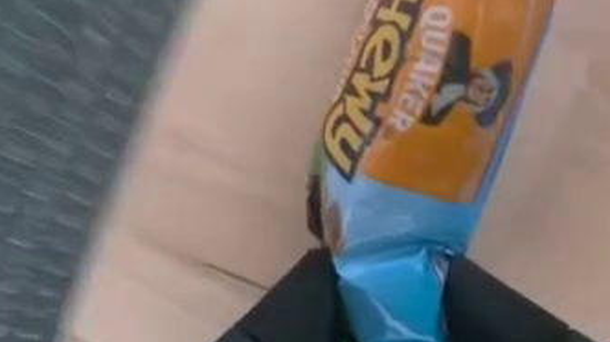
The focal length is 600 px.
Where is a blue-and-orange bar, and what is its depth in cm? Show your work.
Location: (432, 127)
Edge pixels: (314, 153), (489, 193)
Size in the image = sqrt((489 - 314)^2 + (193 - 153)^2) = 180 px
True size: about 2.8 cm
Distance = focal length * true size / size in the image = 600 * 2.8 / 180 = 9.3 cm
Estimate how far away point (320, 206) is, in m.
0.097
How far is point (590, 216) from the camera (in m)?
0.114
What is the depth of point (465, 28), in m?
0.084
